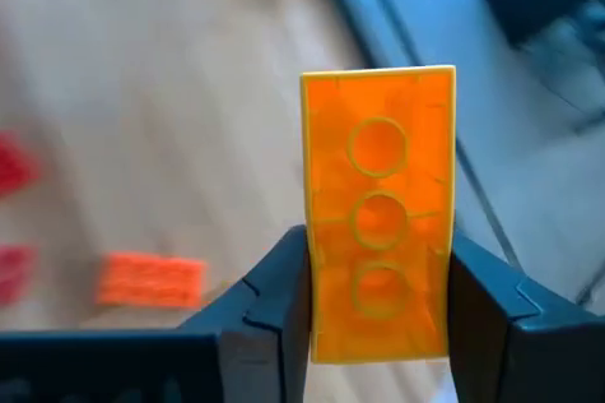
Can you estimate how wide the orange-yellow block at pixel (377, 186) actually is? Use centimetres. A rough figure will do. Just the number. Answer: 3
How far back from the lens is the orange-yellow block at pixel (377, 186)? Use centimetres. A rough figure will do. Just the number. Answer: 9
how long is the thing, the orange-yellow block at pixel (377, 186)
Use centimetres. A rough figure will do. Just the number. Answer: 6
